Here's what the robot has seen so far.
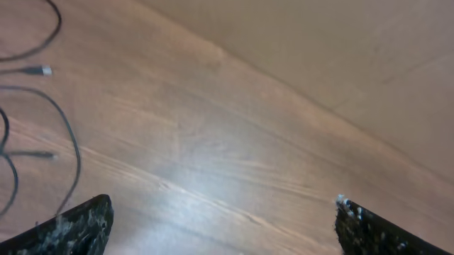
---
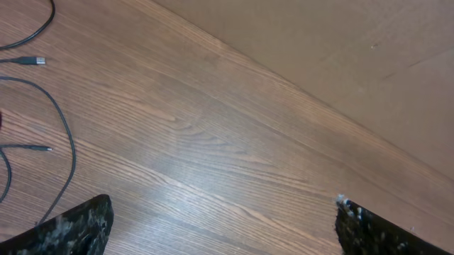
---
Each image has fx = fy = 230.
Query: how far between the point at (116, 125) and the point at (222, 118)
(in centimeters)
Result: Roughly 23.1 centimeters.
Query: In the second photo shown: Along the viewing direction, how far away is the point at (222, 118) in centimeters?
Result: Roughly 55.4 centimeters.
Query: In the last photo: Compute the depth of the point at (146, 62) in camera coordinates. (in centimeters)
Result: Roughly 51.8 centimeters.
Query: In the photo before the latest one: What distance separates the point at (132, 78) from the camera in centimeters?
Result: Roughly 50.8 centimeters.
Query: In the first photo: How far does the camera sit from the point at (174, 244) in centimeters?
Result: Roughly 44.2 centimeters.
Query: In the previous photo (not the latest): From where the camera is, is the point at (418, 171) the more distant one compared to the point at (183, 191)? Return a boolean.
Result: True
